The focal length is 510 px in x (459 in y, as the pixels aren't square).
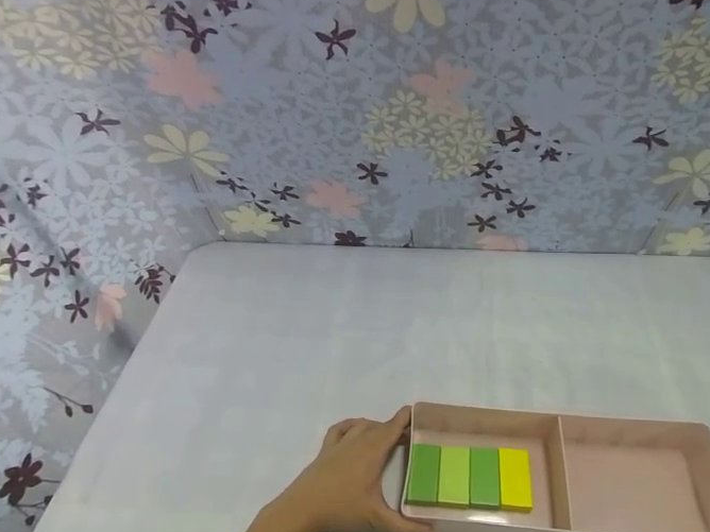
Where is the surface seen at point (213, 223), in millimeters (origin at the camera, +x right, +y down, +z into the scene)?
(-208, -71, 795)

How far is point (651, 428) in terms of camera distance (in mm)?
497

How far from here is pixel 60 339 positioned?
631 millimetres

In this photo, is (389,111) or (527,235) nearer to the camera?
(389,111)

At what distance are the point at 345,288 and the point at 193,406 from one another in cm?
25.2

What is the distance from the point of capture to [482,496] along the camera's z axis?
497mm

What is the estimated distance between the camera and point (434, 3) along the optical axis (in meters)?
0.447

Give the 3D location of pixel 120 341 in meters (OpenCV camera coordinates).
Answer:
(-0.317, 0.114, 0.751)

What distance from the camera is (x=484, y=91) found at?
51.7 cm

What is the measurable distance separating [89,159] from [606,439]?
66.6 cm

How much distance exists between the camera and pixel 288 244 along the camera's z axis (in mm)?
818

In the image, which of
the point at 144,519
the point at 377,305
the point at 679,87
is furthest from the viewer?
the point at 377,305

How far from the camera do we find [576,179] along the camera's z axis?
61.0cm

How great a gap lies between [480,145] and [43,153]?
47.3cm

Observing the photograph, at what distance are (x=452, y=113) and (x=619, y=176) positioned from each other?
232 millimetres

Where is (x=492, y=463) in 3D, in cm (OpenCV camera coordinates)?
(14.0, 22.1, 51.6)

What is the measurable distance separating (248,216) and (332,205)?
0.135 m

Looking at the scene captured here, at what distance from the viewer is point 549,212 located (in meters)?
0.665

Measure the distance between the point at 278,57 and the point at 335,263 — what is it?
1.148 feet

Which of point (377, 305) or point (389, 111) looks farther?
point (377, 305)

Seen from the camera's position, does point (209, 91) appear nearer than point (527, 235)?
Yes

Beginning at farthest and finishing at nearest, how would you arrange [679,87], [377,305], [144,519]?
[377,305], [144,519], [679,87]

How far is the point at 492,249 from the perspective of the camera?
765 mm
